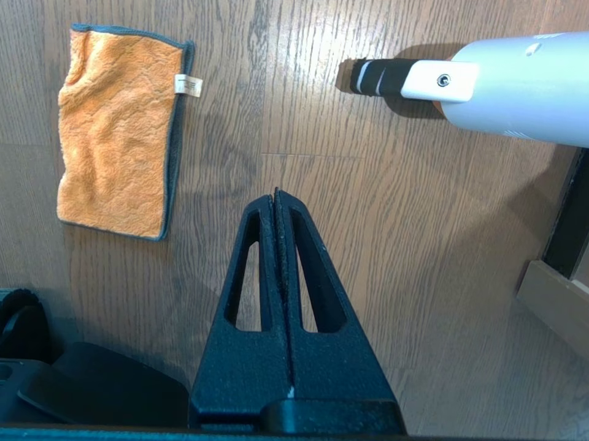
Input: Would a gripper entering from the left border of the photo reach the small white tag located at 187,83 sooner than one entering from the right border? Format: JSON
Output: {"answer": "yes"}
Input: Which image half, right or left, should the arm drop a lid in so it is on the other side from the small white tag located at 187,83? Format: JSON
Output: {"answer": "right"}
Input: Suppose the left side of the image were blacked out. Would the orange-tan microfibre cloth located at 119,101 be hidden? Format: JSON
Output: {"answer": "yes"}
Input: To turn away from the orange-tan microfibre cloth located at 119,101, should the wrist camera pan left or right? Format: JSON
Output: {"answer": "right"}
